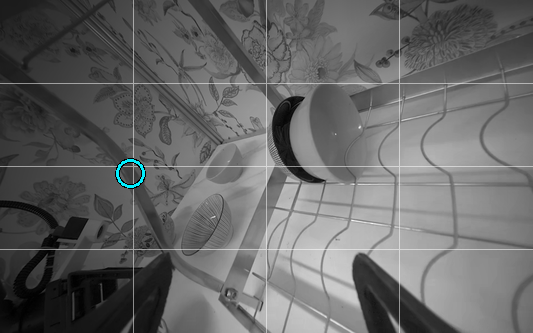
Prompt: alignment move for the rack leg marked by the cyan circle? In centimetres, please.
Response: 11.4 to the left; 0.1 up

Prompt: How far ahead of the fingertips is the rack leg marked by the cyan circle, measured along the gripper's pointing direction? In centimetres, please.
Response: 8.3

